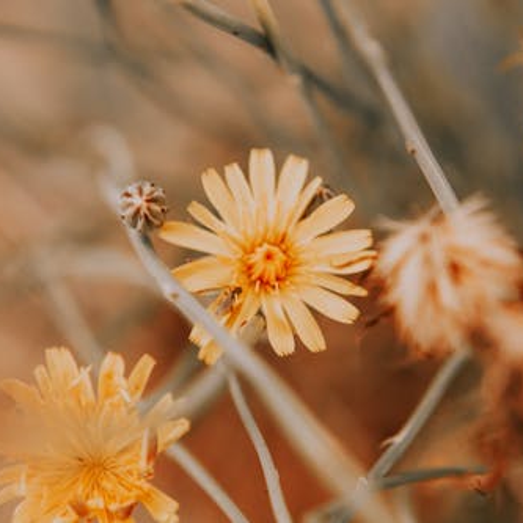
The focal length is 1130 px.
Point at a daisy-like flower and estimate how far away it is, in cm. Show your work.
Position in the image: (270, 253)
Edges: (203, 173), (344, 322)
Size in the image = √((344 − 203)² + (322 − 173)²) = 205 px
Actual size ≈ 3.1 cm
Depth = focal length × actual size ÷ size in the image = 1130 × 3.1 ÷ 205 = 17.1 cm
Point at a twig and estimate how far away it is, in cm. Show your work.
Position in the image: (399, 440)
Edges: (336, 520), (467, 352)
Size in the image = √((467 − 336)² + (520 − 352)²) = 213 px
Actual size ≈ 3.0 cm
Depth = focal length × actual size ÷ size in the image = 1130 × 3.0 ÷ 213 = 15.9 cm
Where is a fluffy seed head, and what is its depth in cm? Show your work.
Position in the image: (446, 275)
Edges: (401, 335), (492, 215)
Size in the image = √((492 − 401)² + (335 − 215)²) = 151 px
Actual size ≈ 2.1 cm
Depth = focal length × actual size ÷ size in the image = 1130 × 2.1 ÷ 151 = 15.7 cm
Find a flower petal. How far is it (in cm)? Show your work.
Position in the image: (263, 182)
Edges: (259, 149), (266, 222)
Size in the image = √((266 − 259)² + (222 − 149)²) = 73 px
Actual size ≈ 1.1 cm
Depth = focal length × actual size ÷ size in the image = 1130 × 1.1 ÷ 73 = 17.0 cm
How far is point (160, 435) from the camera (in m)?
0.163
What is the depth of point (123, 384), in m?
0.167
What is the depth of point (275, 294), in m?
0.170
